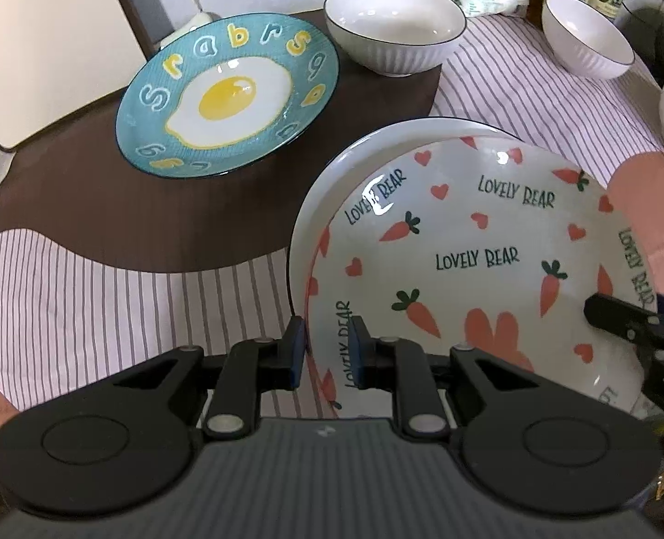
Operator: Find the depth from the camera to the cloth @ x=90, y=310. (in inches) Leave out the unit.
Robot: 8.4
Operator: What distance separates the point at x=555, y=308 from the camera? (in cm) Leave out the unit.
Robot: 17.8
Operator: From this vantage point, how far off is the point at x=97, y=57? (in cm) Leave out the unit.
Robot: 23.2
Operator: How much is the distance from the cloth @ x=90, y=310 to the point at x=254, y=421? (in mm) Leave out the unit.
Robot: 223
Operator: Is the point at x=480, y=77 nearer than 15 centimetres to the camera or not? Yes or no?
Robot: no
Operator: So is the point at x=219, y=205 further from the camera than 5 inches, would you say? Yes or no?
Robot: yes
